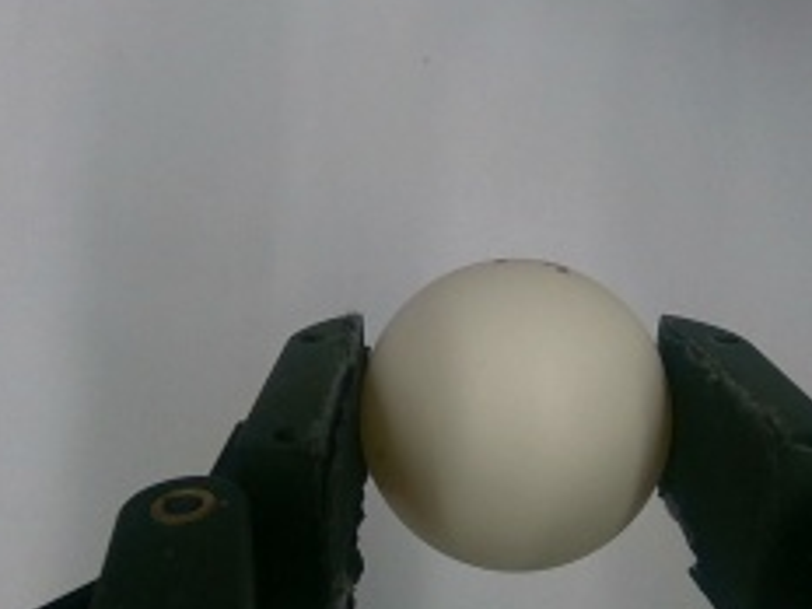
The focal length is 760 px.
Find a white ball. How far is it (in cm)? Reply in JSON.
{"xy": [512, 390], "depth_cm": 7.6}
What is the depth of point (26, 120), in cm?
25.5
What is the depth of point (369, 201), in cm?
23.9
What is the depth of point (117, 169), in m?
0.250
